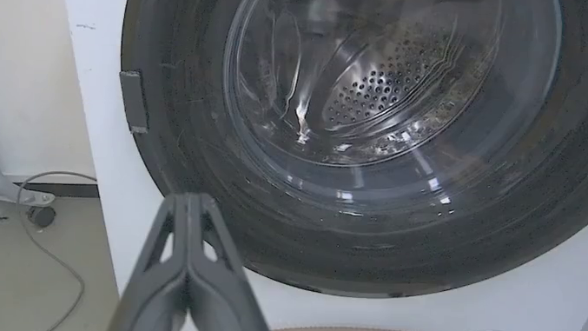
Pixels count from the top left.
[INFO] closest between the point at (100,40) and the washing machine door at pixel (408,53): point at (100,40)
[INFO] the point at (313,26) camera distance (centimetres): 45
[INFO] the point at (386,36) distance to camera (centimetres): 46
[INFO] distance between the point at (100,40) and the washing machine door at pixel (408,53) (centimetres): 31
